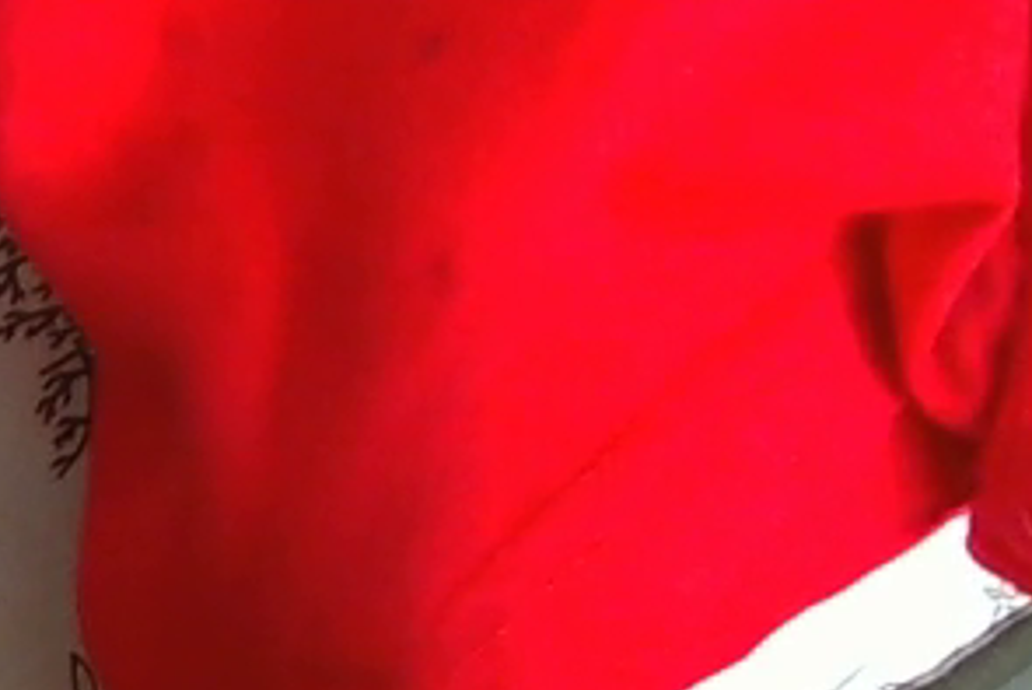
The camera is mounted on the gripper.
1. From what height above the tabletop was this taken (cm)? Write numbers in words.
nine centimetres
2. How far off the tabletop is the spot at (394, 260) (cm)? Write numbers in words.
two centimetres
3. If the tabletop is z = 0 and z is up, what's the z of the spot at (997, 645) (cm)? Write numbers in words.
zero centimetres
